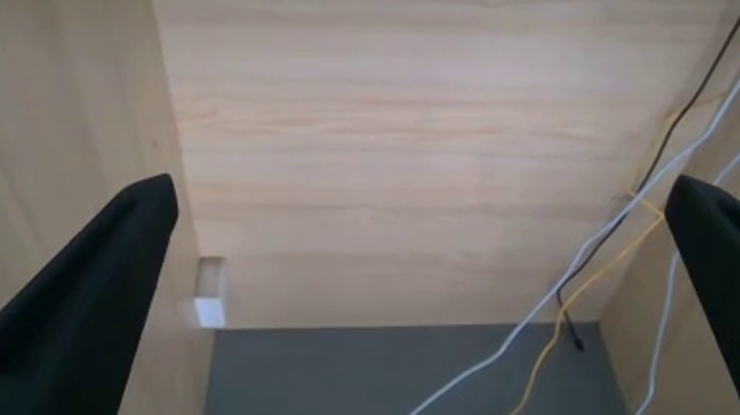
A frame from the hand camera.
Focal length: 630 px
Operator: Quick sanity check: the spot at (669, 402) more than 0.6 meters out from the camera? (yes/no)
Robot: Yes.
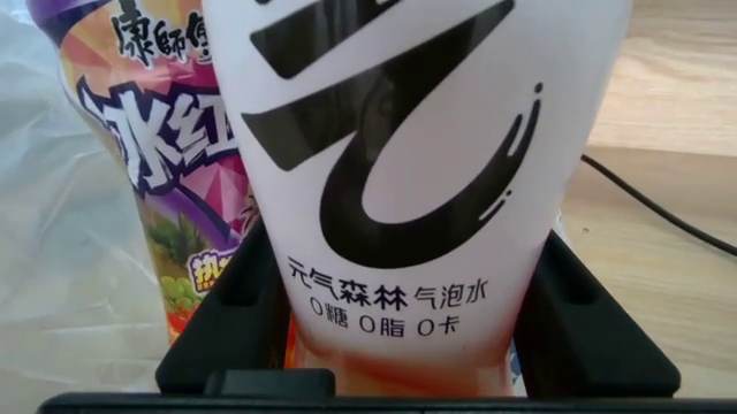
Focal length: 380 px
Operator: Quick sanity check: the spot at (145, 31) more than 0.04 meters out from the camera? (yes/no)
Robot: Yes.
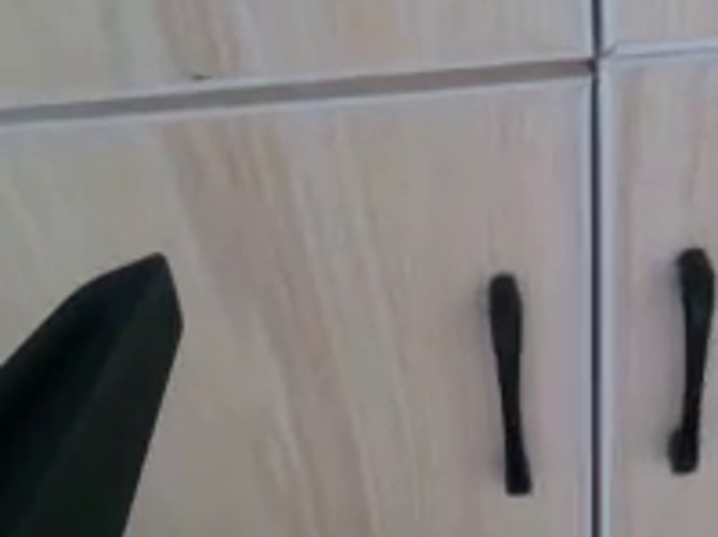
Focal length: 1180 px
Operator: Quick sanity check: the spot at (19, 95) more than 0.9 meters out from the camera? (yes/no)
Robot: No.
